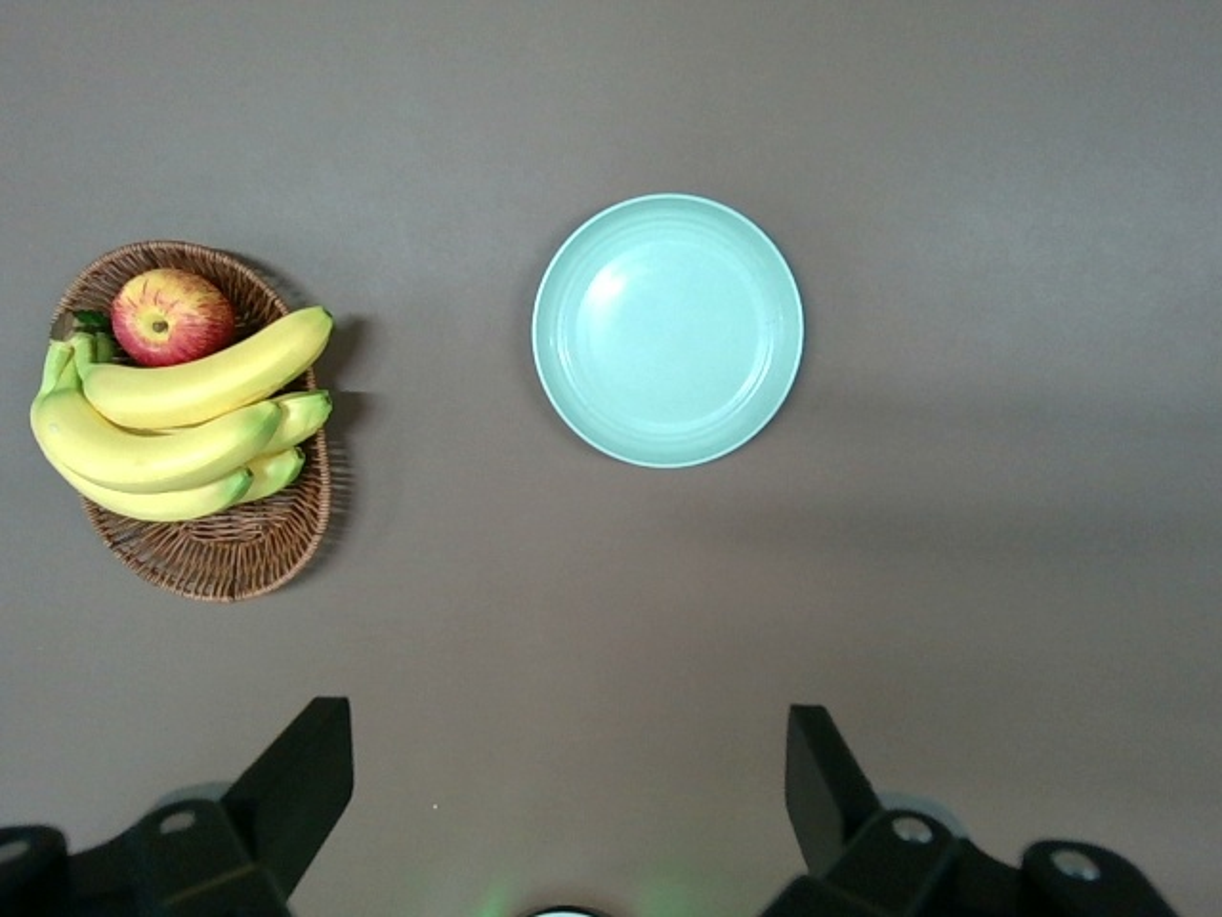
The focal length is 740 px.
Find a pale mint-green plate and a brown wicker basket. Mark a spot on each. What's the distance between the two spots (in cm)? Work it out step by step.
Pale mint-green plate: at (669, 304), depth ≈ 55.7 cm
Brown wicker basket: at (235, 554), depth ≈ 60.6 cm
Gap across the image ≈ 40.3 cm
Depth gap = 60.6 − 55.7 = 4.9 cm
Total distance = √(gap across the image² + depth gap²) = √(40.3² + 4.9²) = 40.6 cm
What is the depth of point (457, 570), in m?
0.613
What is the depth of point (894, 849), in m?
0.100
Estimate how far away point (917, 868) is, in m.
0.096
